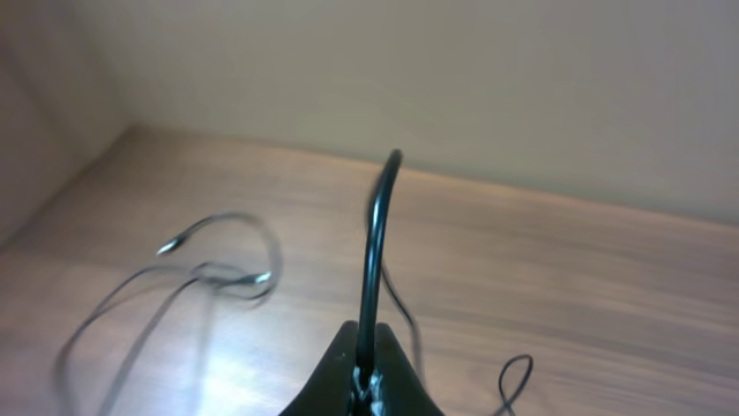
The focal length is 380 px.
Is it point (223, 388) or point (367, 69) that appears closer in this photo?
point (223, 388)

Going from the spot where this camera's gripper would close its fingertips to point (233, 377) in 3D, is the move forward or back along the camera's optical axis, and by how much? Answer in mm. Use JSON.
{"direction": "forward", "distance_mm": 307}

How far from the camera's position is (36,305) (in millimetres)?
457

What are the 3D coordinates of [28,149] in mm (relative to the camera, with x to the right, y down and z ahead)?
(-485, -84, 526)

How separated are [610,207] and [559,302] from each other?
19.4cm

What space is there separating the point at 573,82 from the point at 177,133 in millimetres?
631

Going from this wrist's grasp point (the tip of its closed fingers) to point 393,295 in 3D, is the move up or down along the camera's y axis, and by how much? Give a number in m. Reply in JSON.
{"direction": "down", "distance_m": 0.072}

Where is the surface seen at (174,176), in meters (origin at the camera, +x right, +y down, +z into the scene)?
(-0.315, -0.053, 0.600)

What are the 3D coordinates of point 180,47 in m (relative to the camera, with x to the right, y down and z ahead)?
(-0.279, -0.237, 0.545)

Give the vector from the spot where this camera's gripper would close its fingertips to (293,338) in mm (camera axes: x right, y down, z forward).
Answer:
(-87, 114, 334)

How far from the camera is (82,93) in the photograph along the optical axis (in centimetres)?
58.3

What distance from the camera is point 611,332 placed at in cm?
43.0

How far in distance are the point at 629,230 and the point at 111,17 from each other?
0.799m

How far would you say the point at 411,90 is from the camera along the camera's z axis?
0.508 metres

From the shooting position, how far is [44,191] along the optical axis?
0.558 metres

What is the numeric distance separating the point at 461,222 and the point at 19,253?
2.007ft

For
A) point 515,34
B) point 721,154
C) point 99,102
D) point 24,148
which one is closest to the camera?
point 515,34

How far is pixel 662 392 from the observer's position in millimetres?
388

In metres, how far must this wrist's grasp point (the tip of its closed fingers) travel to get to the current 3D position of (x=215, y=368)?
0.383

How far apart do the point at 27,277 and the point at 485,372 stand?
0.584m

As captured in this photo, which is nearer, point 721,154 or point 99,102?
point 721,154

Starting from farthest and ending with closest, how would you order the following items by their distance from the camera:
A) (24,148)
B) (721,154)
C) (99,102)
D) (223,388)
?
(99,102)
(24,148)
(721,154)
(223,388)

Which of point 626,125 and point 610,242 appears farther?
point 610,242

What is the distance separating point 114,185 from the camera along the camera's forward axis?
1.928 ft

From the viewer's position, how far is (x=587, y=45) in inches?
16.15

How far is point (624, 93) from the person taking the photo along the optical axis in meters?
0.439

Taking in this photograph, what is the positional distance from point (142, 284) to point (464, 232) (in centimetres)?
43.0
